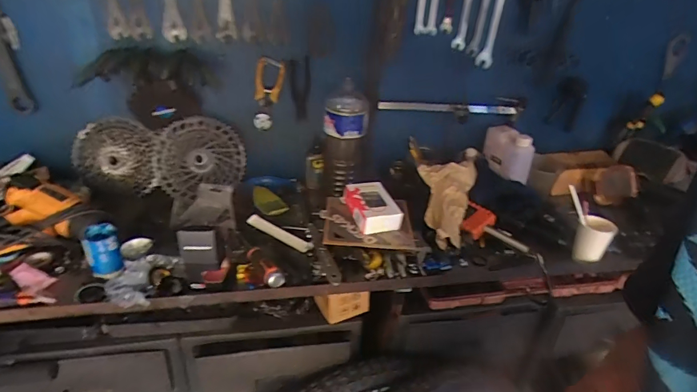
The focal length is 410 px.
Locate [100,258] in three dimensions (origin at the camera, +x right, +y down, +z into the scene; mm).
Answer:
(-435, 109, 714)

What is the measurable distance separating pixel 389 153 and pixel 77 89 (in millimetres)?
698

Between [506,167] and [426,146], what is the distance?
20.9 cm

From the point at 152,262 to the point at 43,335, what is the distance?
222 mm

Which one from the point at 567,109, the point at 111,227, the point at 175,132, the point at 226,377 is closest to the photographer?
the point at 111,227

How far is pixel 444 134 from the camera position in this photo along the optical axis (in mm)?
1061

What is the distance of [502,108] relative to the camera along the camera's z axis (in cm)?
104.7

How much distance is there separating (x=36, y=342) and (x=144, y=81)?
513 millimetres

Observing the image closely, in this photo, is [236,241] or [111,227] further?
[236,241]

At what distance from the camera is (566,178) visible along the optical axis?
3.682ft

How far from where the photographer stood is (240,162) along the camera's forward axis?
973 millimetres

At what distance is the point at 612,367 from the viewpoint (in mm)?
337

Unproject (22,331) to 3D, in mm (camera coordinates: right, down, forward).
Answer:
(-562, 234, 700)

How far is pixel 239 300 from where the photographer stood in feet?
2.386

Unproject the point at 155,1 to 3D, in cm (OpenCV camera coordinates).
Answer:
(-36.7, -37.0, 77.3)

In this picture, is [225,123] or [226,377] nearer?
[226,377]

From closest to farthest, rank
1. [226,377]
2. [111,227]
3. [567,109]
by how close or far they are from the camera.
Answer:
[111,227] < [226,377] < [567,109]

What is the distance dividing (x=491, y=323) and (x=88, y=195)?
3.129ft

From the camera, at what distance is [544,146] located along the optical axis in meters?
1.158

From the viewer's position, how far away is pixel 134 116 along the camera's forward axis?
2.856 ft

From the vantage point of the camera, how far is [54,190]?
2.595ft

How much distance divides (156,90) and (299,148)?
38.4cm
